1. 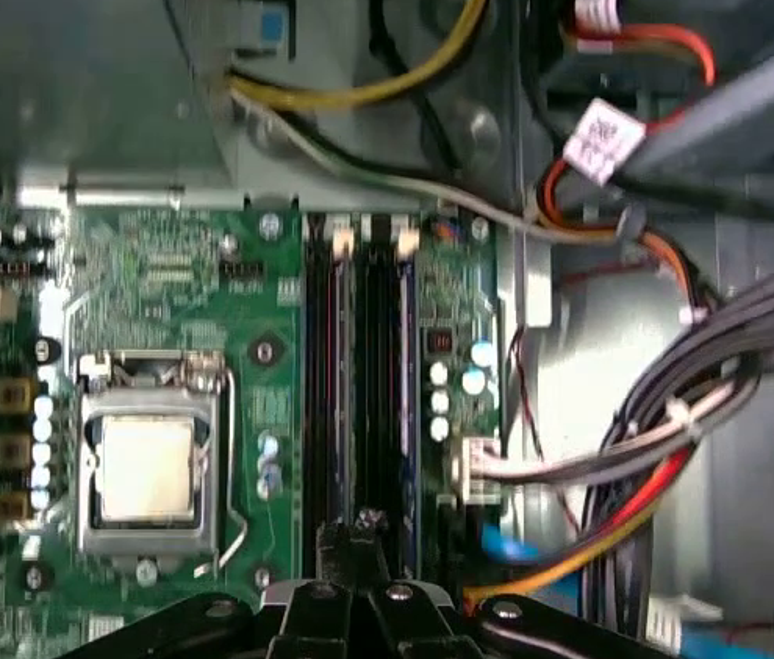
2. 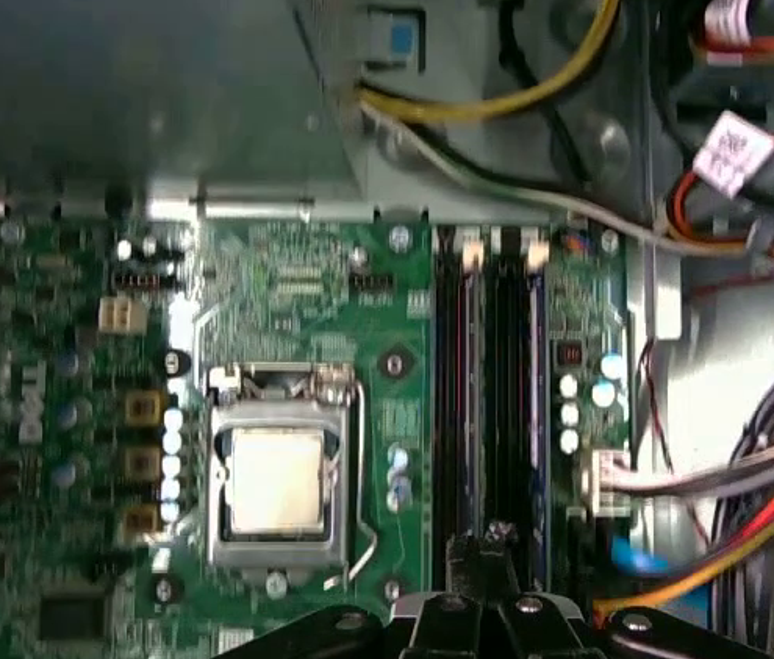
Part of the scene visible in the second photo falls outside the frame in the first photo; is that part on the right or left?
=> left
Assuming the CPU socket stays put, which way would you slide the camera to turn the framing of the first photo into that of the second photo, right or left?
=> left
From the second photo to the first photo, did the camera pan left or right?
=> right
